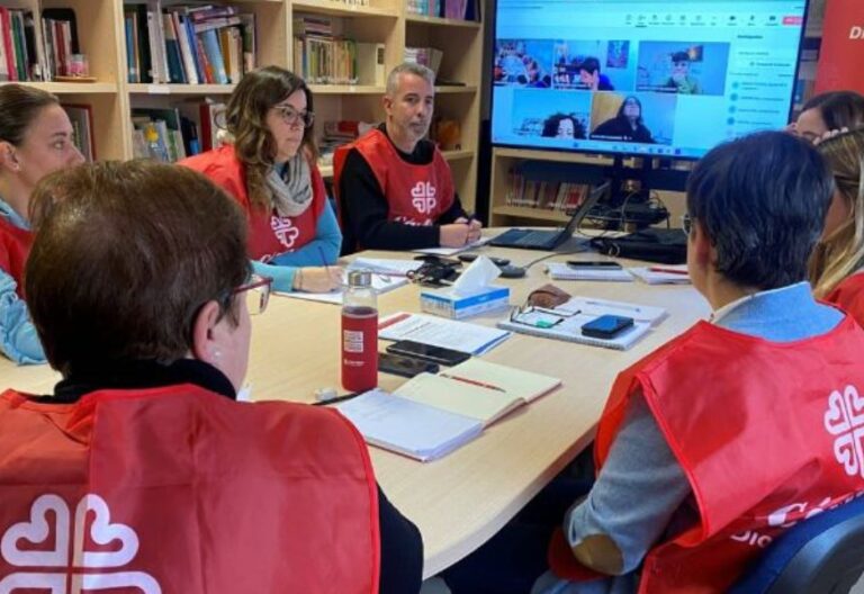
Operator: Looking at this photo, what's the depth of the red water bottle?
Robot: 214 centimetres
Operator: What depth would a depth sensor at the camera report for the tissue box at <464, 302>?
Robot: 260 centimetres
Operator: farther from camera: the black smartphone at <428, 352> or the laptop on table?
Robot: the laptop on table
Operator: Depth check: which is nearer the camera, the eyeglasses at <539, 316> or the open notebook at <443, 406>?
Robot: the open notebook
Operator: What's the end-to-end length of the laptop on table?
Robot: 37 centimetres
Operator: Planning a pinch grasp on the red water bottle: how wide is it?
Robot: 6 centimetres
Operator: What's the distance between the tissue box at <464, 302> and the red water bottle at <359, 333>?
Robot: 51 centimetres
